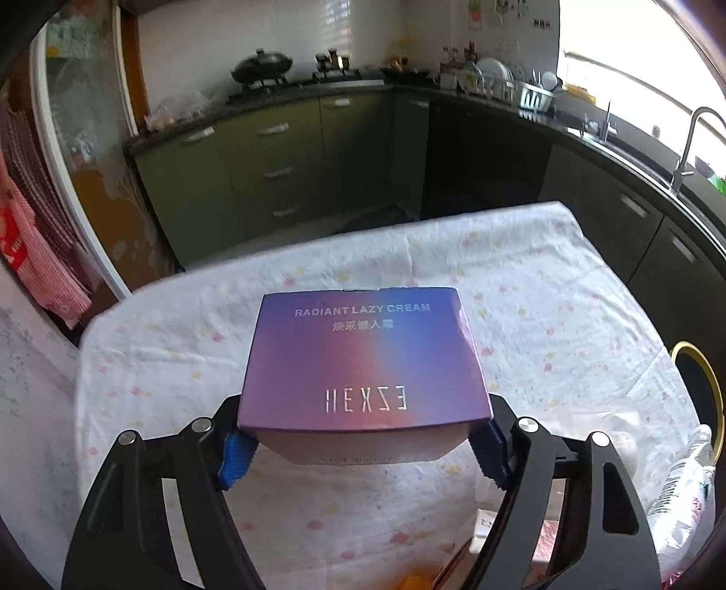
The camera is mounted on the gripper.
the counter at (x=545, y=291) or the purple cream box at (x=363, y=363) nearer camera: The purple cream box
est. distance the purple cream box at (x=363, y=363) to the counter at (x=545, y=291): 0.233 m
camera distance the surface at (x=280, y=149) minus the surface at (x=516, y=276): 0.859 m
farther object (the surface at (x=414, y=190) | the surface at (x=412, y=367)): The surface at (x=414, y=190)
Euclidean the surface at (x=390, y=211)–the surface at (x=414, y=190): 0.263 m
